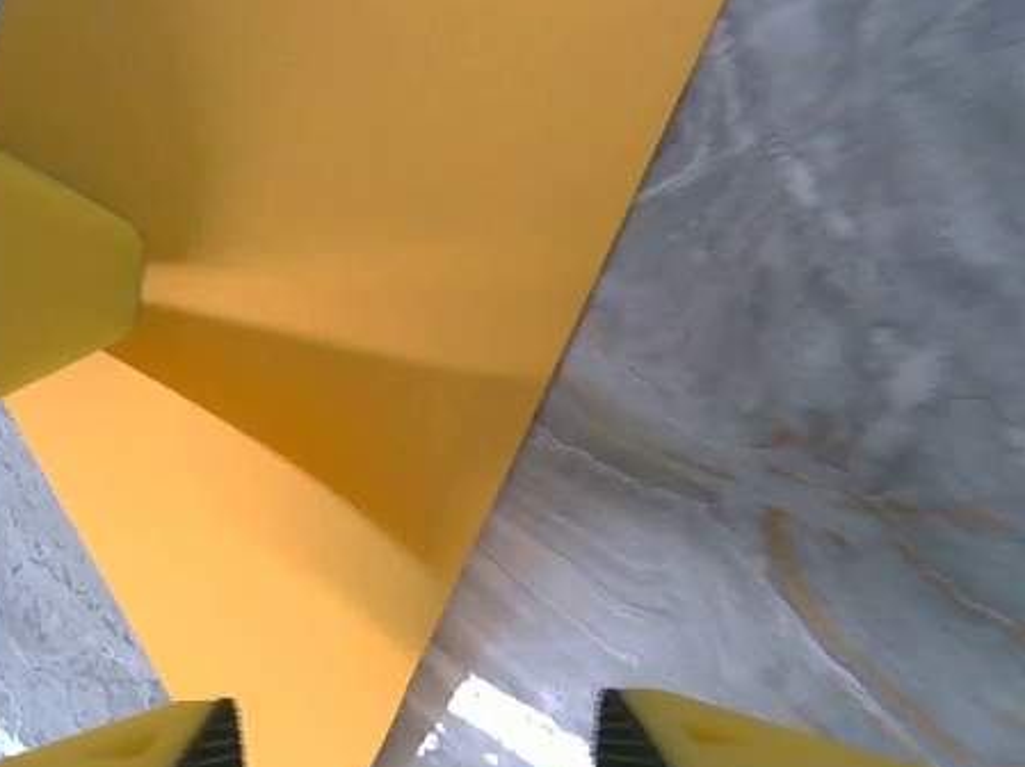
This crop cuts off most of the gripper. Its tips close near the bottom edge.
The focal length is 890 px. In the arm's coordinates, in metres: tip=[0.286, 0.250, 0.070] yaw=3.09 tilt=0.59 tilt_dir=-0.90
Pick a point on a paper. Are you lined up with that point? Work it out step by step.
Paper: at (361, 147)
Going straight down, the gripper lands at: (558, 610)
Offset right in the image: about -0.026 m
Offset up in the image: about 0.075 m
Image right, in the arm's axes = (cos(yaw), sin(yaw)) = (cos(3.09), sin(3.09)) = (-0.999, 0.052)
Image up, in the arm's axes = (-sin(yaw), cos(yaw)) = (-0.052, -0.999)
Move = offset right * image right + offset up * image up = -0.026 * (-0.999, 0.052) + 0.075 * (-0.052, -0.999) = (0.022, -0.076) m
Target = tip + move = (0.286, 0.250) + (0.022, -0.076) = (0.308, 0.174) m
Distance to move = sqrt(0.022^2 + (-0.076)^2) = 0.079 m
Lined up (within 0.02 m)? 0.079 >= 0.02, so no
